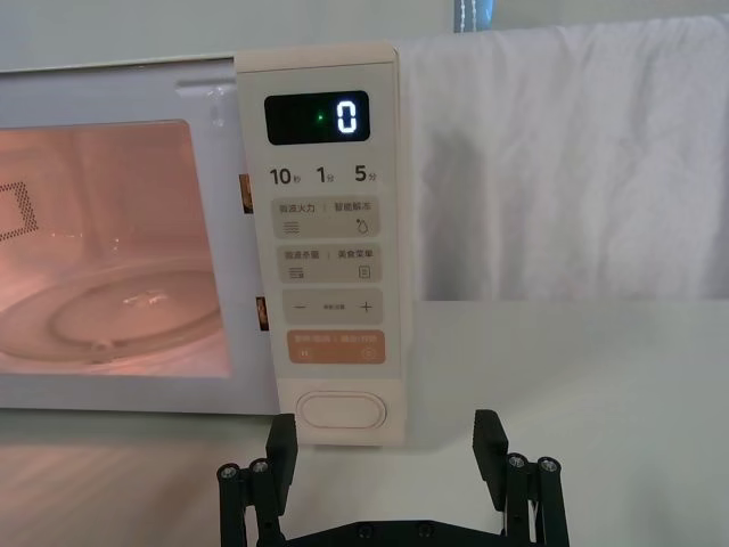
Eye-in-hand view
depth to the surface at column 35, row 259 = 0.508 m
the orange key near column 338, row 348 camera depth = 0.270 m
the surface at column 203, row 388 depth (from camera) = 0.326 m
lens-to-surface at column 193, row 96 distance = 0.229 m
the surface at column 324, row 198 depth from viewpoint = 0.239 m
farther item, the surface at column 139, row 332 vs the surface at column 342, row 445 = The surface at column 139, row 332
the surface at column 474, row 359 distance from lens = 0.414 m
